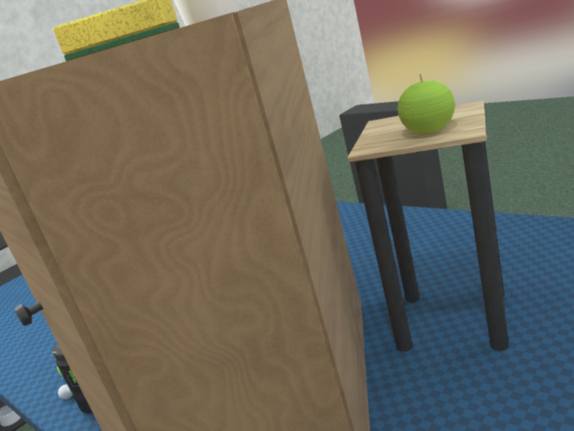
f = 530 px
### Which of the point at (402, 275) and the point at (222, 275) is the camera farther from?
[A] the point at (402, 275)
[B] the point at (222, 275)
[A] the point at (402, 275)

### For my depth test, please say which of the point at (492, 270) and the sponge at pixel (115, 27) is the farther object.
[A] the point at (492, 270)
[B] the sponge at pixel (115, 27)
[A] the point at (492, 270)

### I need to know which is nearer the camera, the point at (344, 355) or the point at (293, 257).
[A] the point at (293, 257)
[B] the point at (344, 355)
[A] the point at (293, 257)

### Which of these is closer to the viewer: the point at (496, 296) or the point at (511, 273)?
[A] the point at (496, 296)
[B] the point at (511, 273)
[A] the point at (496, 296)

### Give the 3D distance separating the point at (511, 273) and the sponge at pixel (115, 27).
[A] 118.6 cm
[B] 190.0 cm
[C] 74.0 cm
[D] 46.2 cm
[C] 74.0 cm

